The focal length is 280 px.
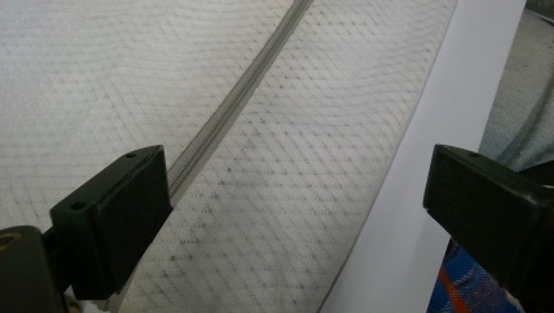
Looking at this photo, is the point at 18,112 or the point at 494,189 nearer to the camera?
the point at 494,189

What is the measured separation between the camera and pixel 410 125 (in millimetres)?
155

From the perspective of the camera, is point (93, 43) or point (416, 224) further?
point (93, 43)

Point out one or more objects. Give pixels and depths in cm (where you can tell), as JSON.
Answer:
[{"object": "mesh", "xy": [294, 162]}, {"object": "zipper", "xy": [242, 103], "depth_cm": 15.5}]

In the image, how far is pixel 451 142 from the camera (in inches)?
6.01

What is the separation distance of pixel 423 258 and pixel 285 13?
15.5 cm

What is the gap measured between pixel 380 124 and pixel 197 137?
0.322ft

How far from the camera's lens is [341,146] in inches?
5.88

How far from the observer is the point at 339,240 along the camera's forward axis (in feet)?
0.446

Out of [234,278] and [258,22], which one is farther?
[258,22]

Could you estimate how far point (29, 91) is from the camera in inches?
5.99

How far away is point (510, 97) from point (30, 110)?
31.7 centimetres

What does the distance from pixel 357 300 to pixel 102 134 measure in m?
0.150

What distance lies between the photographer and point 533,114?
21.4cm

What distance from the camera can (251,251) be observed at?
0.133 m

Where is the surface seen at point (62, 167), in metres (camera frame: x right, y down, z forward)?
(-0.108, 0.006, 0.141)

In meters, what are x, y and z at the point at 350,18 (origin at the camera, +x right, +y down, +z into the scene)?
(0.045, -0.085, 0.175)

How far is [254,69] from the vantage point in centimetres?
16.0
